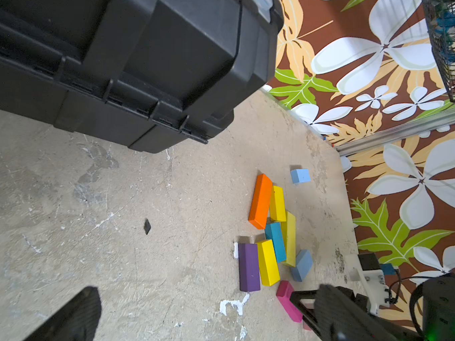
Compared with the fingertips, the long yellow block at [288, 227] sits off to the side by 143 millimetres to the right.
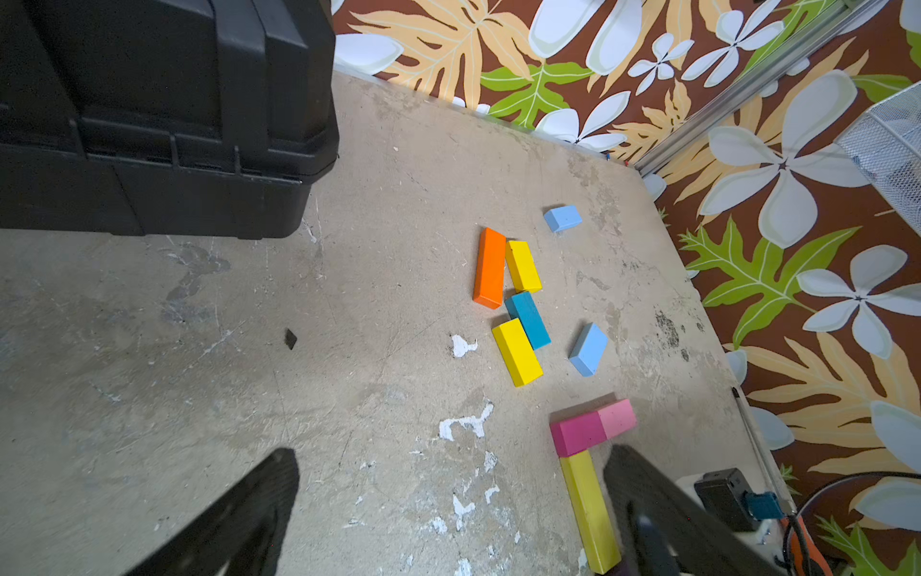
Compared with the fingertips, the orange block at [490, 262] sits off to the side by 37 millimetres to the right.
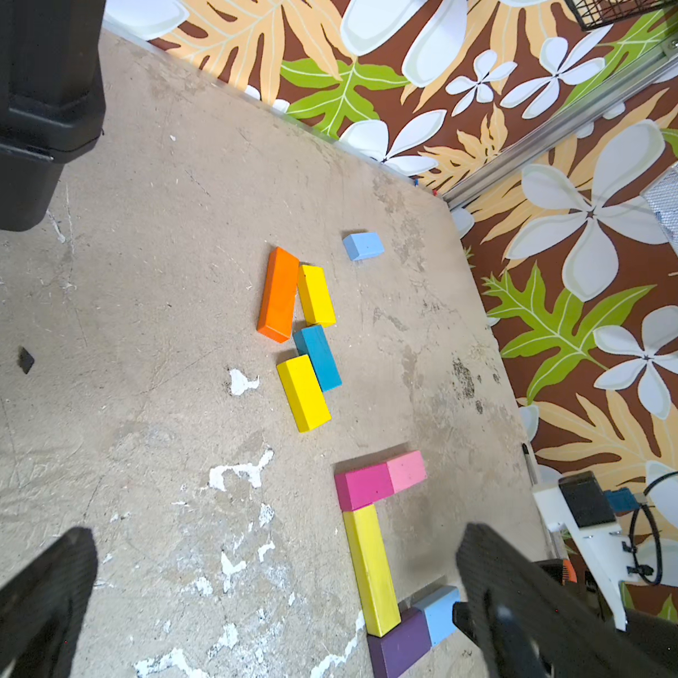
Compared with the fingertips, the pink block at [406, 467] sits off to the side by 125 millimetres to the right.
